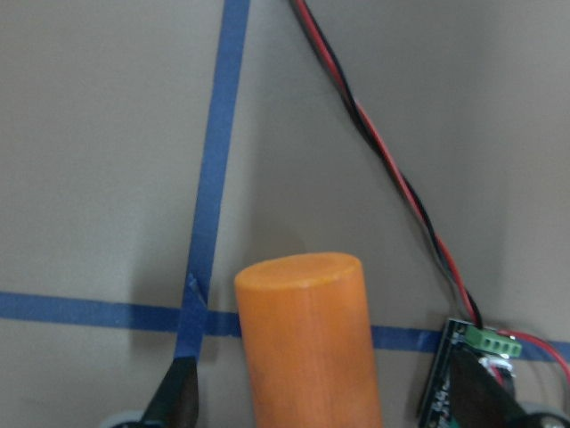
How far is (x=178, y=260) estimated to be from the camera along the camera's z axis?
0.553 feet

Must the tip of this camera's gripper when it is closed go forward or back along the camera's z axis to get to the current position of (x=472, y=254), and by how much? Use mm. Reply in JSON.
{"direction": "forward", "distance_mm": 30}

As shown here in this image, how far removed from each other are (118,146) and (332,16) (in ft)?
0.34

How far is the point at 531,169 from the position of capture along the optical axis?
7.63 inches

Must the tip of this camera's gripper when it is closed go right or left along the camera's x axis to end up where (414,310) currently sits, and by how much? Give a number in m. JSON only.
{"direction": "right", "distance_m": 0.045}

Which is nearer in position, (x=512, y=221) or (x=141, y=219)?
(x=141, y=219)

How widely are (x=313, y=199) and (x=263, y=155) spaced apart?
0.03 meters

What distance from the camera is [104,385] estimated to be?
16.6 centimetres

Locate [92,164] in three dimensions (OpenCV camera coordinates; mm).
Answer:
(-77, -20, 163)

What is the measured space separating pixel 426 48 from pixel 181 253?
138 mm

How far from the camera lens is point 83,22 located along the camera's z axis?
159mm

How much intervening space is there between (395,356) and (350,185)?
0.265ft

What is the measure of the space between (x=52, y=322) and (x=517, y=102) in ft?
0.73

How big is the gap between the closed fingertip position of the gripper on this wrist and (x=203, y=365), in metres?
0.05

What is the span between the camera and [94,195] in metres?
0.16

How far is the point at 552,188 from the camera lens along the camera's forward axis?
196 mm

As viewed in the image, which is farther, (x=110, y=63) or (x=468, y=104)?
(x=468, y=104)

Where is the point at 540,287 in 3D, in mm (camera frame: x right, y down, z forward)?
(121, 34, 198)

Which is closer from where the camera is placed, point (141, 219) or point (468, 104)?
point (141, 219)

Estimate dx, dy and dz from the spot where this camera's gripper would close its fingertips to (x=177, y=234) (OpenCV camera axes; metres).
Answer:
(-0.057, -0.050, 0.008)

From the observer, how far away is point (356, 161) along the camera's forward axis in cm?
18.0

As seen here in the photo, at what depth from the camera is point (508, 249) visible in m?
0.19

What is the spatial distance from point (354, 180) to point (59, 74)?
125 millimetres

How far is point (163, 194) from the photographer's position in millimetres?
167

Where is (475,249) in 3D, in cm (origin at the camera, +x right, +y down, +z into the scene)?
(8.7, 1.5, 19.1)
